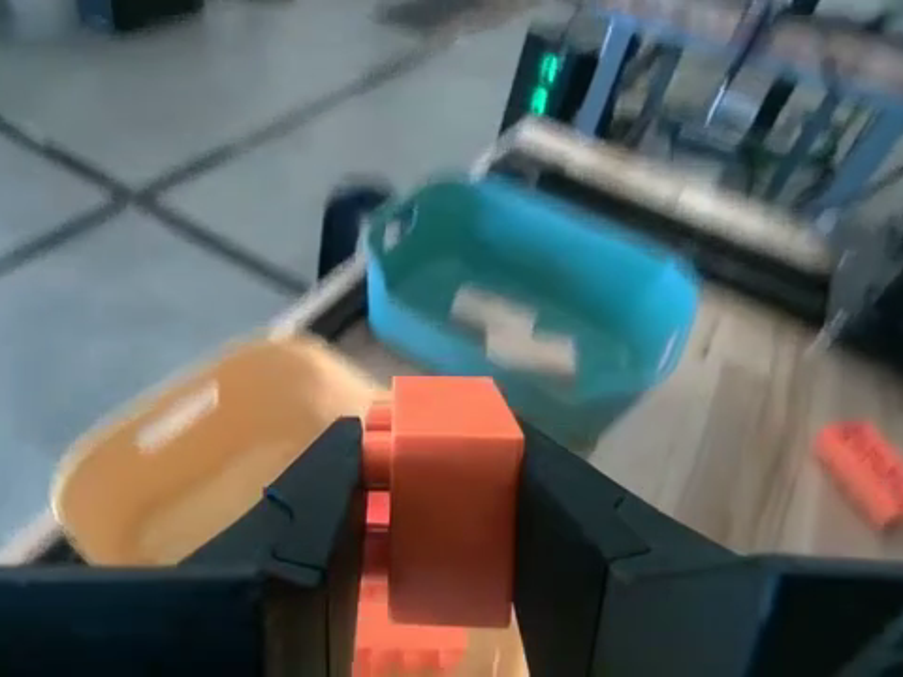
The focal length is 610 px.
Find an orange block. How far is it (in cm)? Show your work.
Pixel: (892, 491)
Opposite edges: (851, 495), (896, 450)
Apparent size = sqrt((896 - 851)^2 + (495 - 450)^2) = 64 px
True size: about 4.3 cm
Distance = focal length * true size / apparent size = 610 * 4.3 / 64 = 41.0 cm
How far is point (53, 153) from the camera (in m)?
2.086
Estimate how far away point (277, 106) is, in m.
2.558
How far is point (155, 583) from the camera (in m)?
0.035
